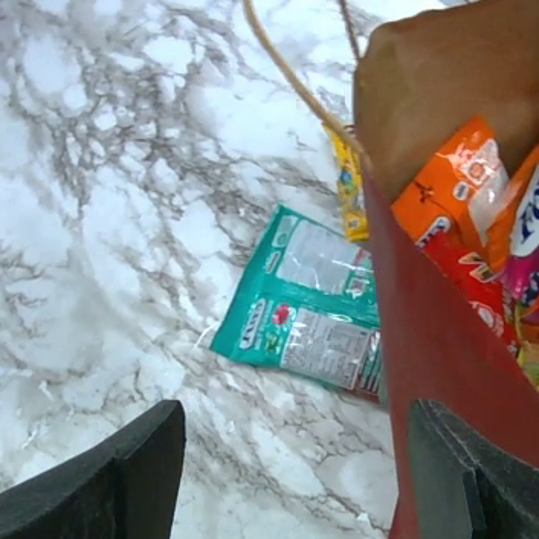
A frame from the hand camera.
The gripper's remaining advance to be level with the teal packet seen at (301, 316) is 23 cm.
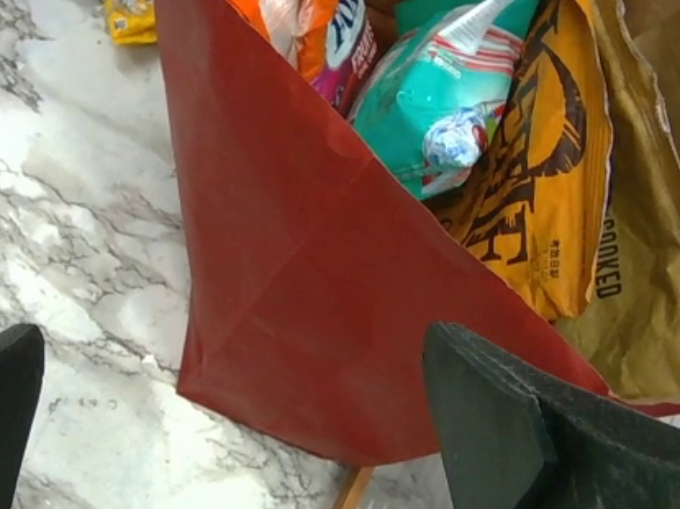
The gripper's remaining advance to be level with the bag seen at (321, 267) is 8 cm.
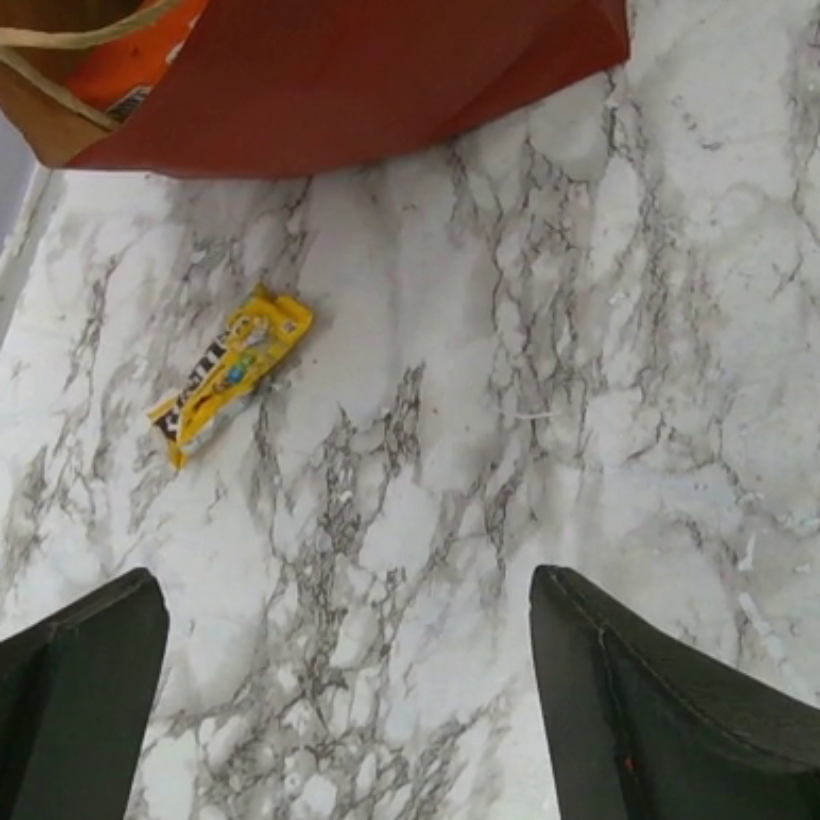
The gripper's remaining advance to be level with the yellow candy packet is 31 cm.
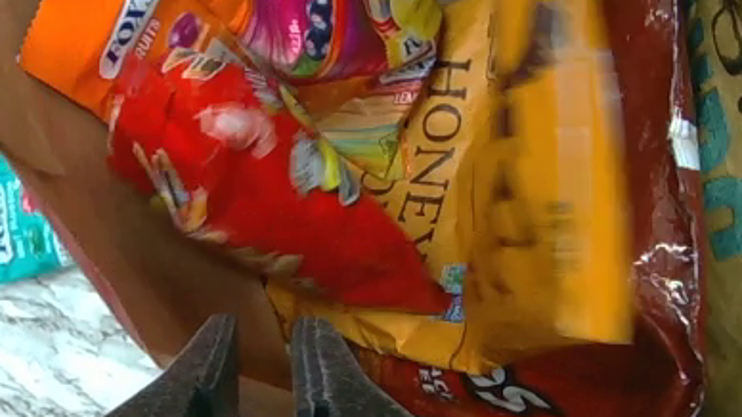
The gripper's remaining advance to be level with the teal packet is 18 cm.
